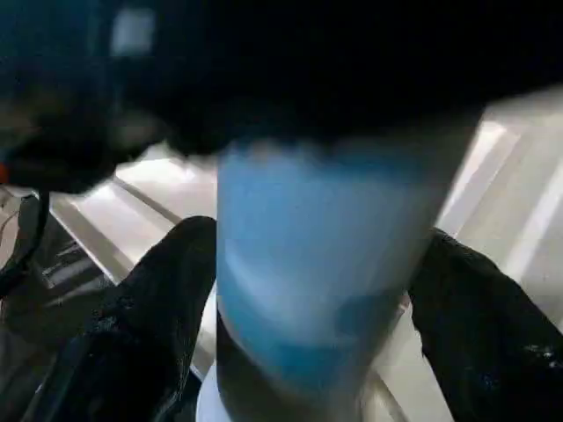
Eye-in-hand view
Is point (50,339) at a shallower depth than point (161,334)?
[A] No [B] Yes
-> A
Work out how far point (491,348) is from the camera's viewpoint.
[A] 29 millimeters [B] 62 millimeters
-> B
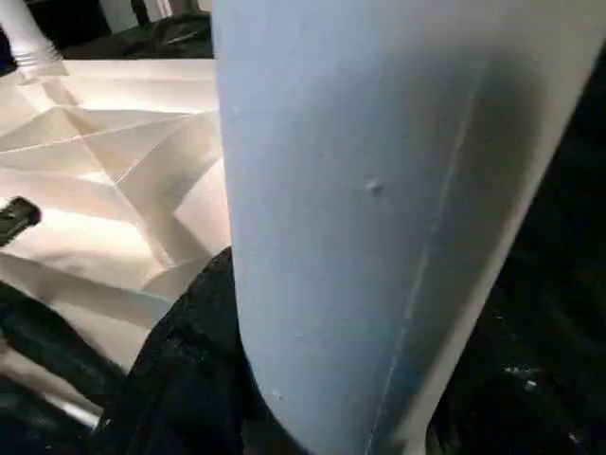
Work out how far the leg at (379,209) is from the camera's viewpoint.
[A] 34 millimeters [B] 50 millimeters
-> B
